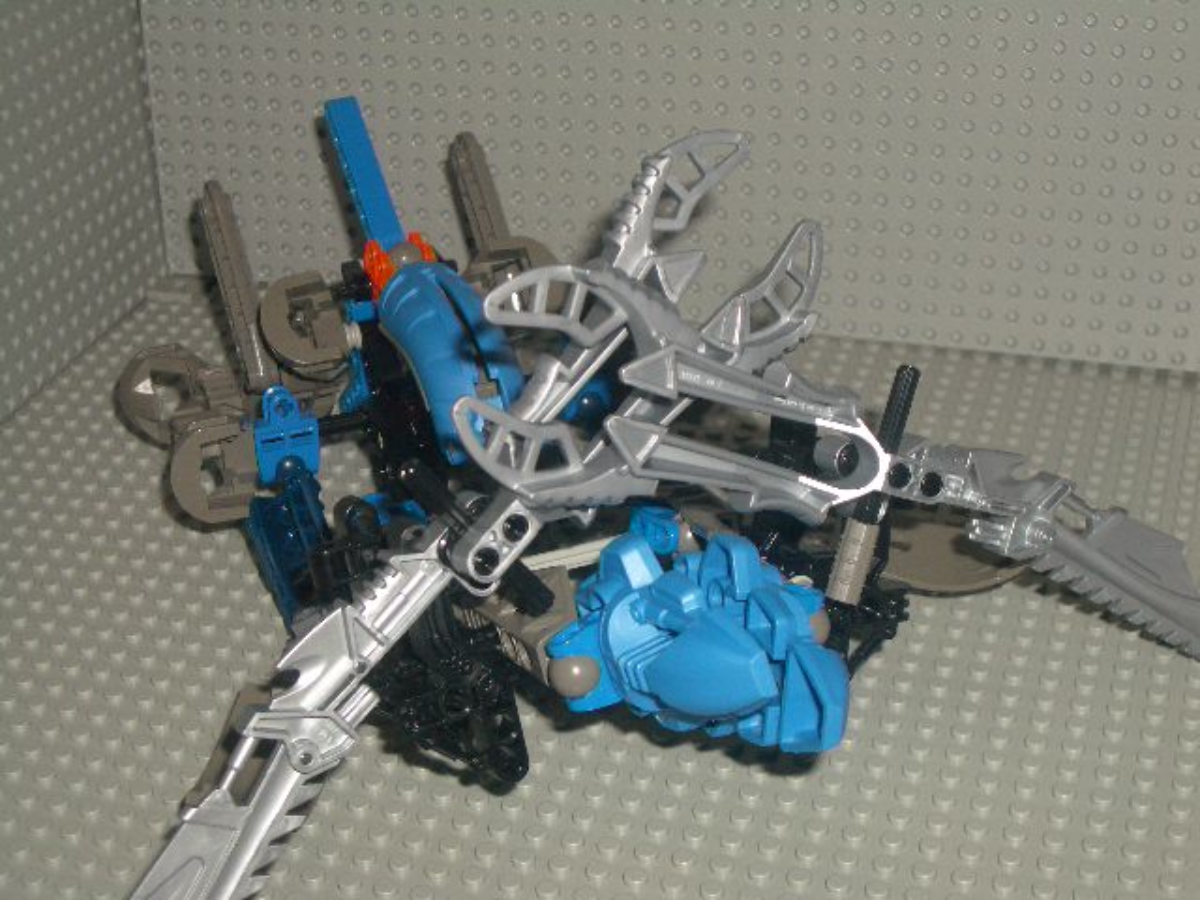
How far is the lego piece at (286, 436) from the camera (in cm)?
55.0
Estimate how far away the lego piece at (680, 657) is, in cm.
44.1
